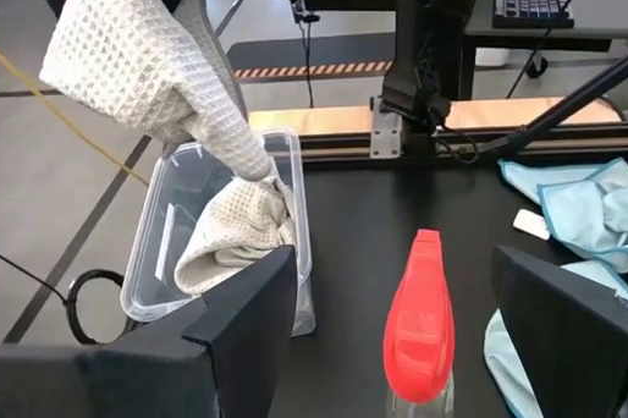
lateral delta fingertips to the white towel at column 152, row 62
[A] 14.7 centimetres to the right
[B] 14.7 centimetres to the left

[B]

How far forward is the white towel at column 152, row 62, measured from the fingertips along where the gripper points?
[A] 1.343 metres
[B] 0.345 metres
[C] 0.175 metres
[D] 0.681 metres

[C]

